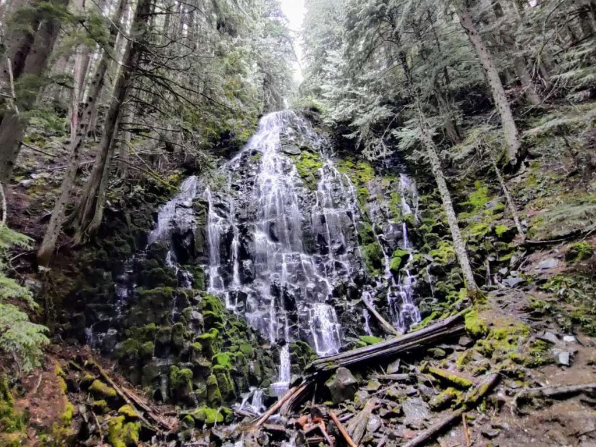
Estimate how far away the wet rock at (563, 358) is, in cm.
464.8
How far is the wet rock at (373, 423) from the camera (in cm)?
527.0
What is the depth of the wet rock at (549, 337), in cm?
515.2
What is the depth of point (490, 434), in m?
4.152
